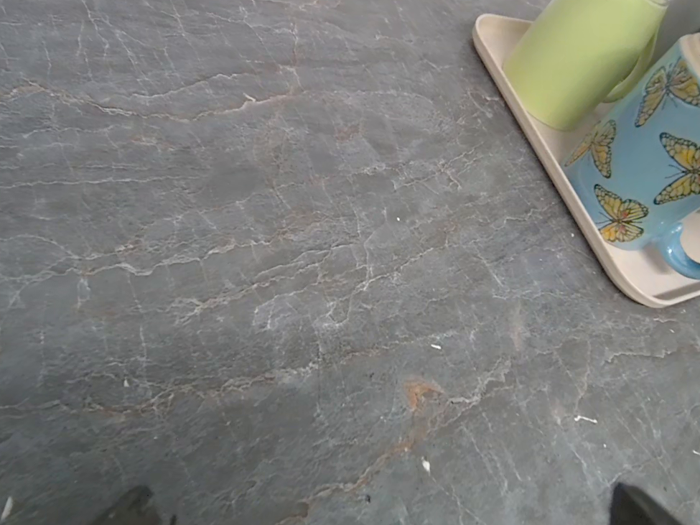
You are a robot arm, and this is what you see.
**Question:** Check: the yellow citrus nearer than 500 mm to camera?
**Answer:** I can't tell, because I don't see any yellow citrus.

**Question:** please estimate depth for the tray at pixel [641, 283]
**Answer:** 324 mm.

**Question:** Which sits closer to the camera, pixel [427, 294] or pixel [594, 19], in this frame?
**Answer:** Pixel [427, 294].

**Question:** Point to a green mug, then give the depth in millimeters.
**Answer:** [582, 40], 326 mm

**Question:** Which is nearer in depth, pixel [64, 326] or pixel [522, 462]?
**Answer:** Pixel [64, 326].

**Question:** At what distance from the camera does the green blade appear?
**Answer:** I can't answer that: there isn't a green blade in the photo.

